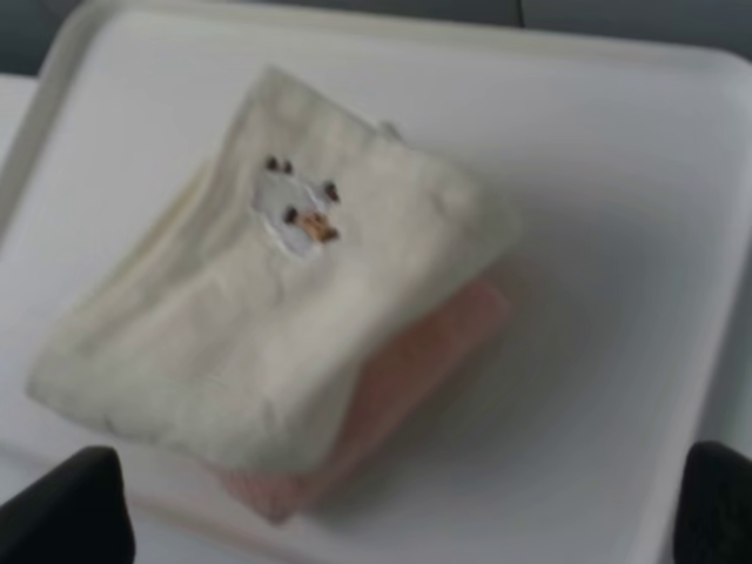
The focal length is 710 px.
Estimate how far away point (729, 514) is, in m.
0.102
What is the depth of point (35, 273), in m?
0.401
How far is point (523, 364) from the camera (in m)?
0.320
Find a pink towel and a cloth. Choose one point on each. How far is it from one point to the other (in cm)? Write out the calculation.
Pink towel: at (408, 369), depth ≈ 28.4 cm
Cloth: at (270, 364), depth ≈ 25.7 cm
Offset in the image plane ≈ 5.1 cm
Depth offset = 28.4 − 25.7 = 2.7 cm
Distance = √(offset in the image plane² + depth offset²) = √(5.1² + 2.7²) = 5.8 cm
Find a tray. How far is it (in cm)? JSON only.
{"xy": [546, 458], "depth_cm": 30.7}
